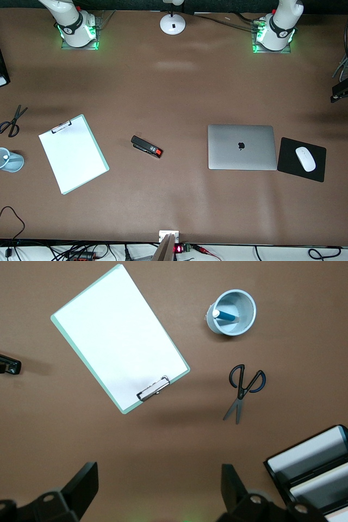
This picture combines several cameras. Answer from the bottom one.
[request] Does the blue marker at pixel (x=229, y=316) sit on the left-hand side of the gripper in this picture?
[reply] No
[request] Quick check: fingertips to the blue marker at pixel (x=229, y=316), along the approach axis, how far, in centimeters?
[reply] 32.7 cm from the fingertips.
